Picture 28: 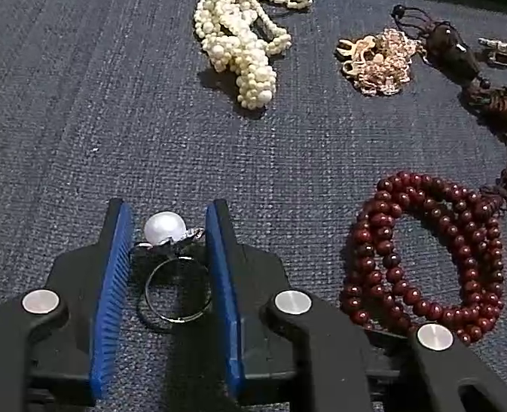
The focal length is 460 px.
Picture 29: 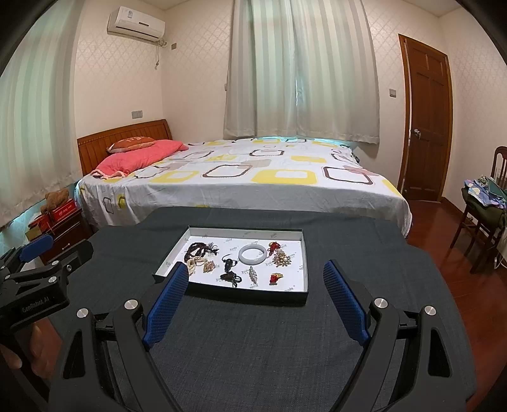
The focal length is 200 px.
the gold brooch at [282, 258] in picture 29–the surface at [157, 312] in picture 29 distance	40.2 centimeters
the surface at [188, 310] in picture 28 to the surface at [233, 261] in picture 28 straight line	4.2 centimeters
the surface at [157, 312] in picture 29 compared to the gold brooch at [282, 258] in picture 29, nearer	The surface at [157, 312] in picture 29
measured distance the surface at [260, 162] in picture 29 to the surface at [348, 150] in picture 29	104.5 centimeters
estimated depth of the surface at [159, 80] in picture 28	16.5 centimeters
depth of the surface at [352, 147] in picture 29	180.4 centimeters
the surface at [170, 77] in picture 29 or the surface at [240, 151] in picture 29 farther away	The surface at [170, 77] in picture 29
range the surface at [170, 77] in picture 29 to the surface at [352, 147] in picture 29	236.4 centimeters
